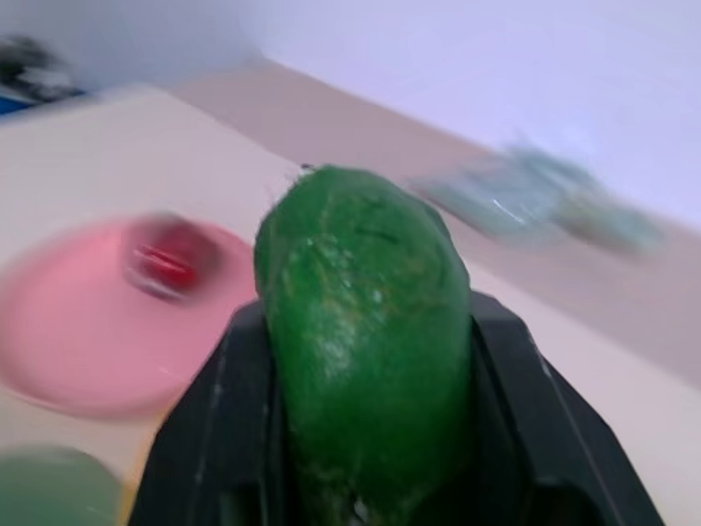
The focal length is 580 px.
Q1. Report the depth value at the dark green fruit seen at (366,357). A rough figure will do. Tell me briefly.
A1. It's roughly 6 cm from the lens.

Q2. how far away is the point at (35,328) from the camera in this shot
A rough figure will do. Tell me briefly.
A2. 37 cm.

Q3. How far is the point at (532,246) from me, looking through this camera? A rough figure will do. Tell me briefly.
A3. About 48 cm from the camera.

Q4. Camera distance of the point at (649,245)? A rough figure will do. Tell me briefly.
A4. 49 cm from the camera.

